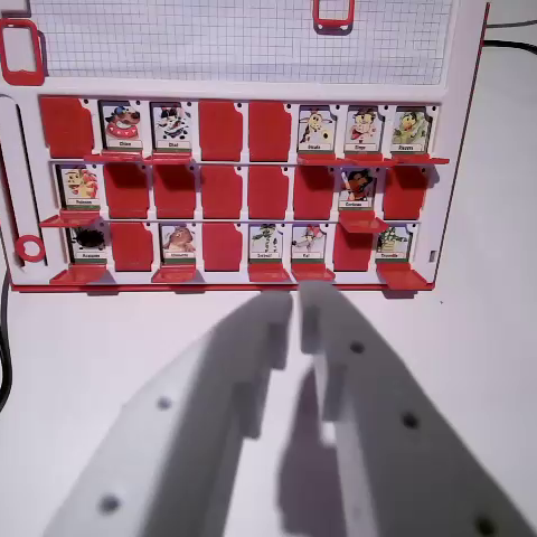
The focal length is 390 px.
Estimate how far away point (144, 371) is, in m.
0.262
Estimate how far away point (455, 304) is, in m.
0.294
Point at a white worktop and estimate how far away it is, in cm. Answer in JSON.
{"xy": [520, 337], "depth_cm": 28.3}
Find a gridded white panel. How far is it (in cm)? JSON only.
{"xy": [241, 39], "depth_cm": 23.3}
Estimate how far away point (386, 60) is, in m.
0.241
